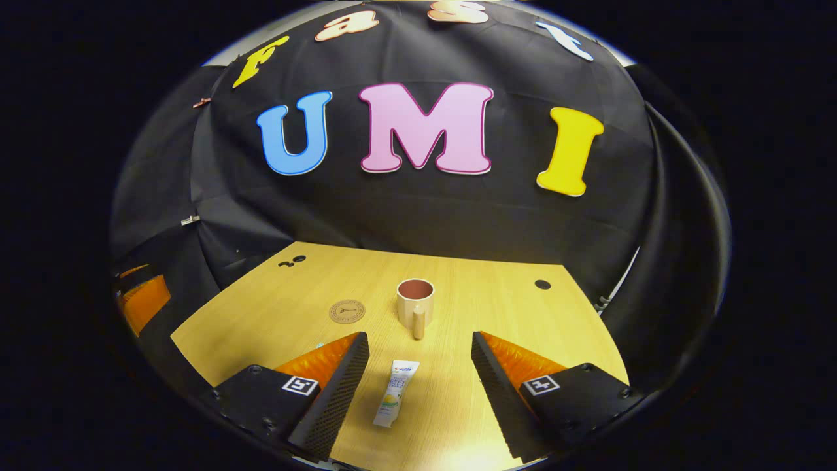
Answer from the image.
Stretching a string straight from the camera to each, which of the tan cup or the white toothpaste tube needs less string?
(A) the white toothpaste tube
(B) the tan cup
A
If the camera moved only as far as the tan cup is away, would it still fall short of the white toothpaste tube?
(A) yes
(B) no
B
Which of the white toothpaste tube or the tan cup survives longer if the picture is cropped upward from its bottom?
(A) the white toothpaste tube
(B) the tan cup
B
